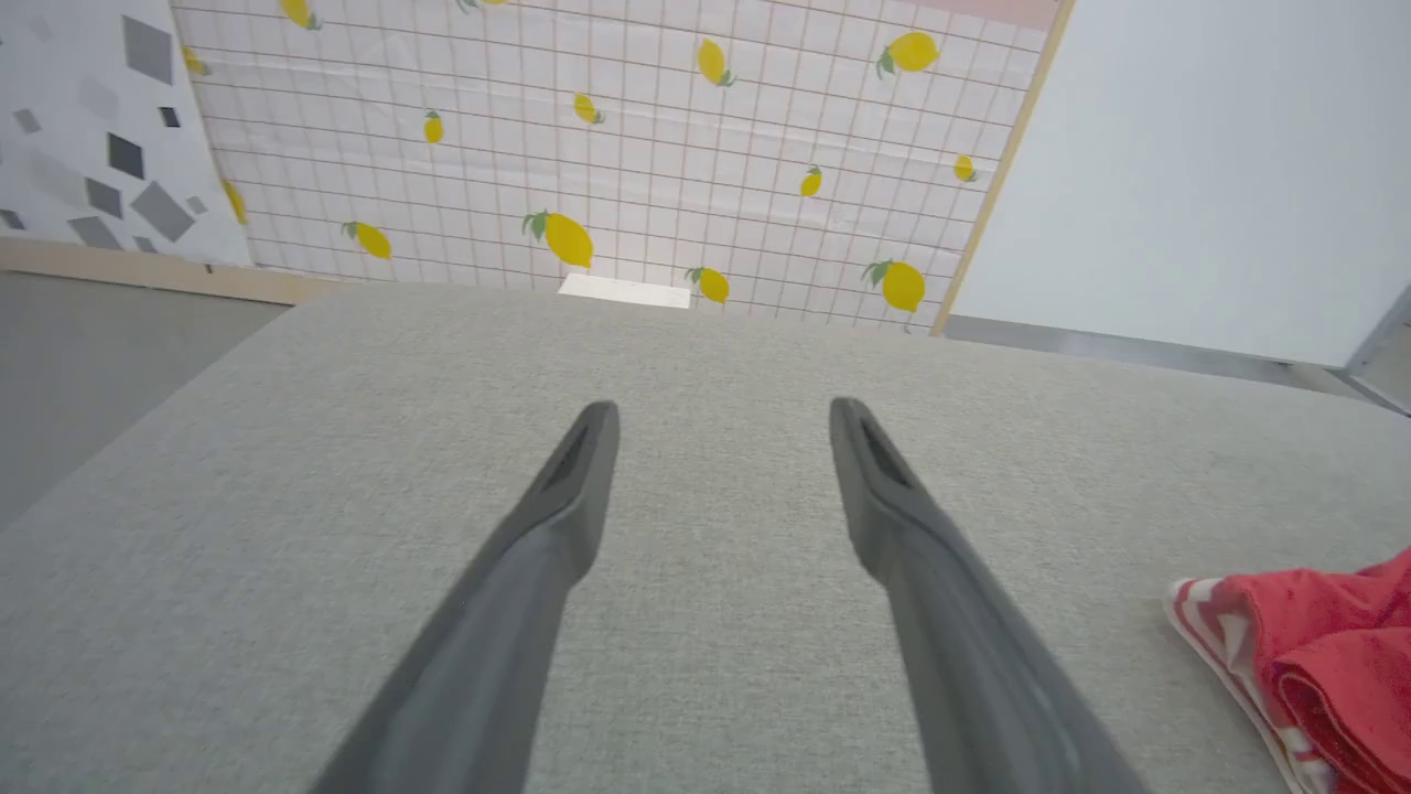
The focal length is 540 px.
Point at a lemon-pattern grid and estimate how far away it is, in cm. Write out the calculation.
Location: (736, 150)
Opposite edges: (219, 166), (997, 166)
Apparent size = 997 - 219 = 778 px
True size ≈ 127.7 cm
Distance from the camera = focal length · true size / apparent size = 540 · 127.7 / 778 = 88.6 cm
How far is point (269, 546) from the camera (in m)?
0.222
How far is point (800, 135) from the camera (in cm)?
82.6
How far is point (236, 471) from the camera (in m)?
0.257
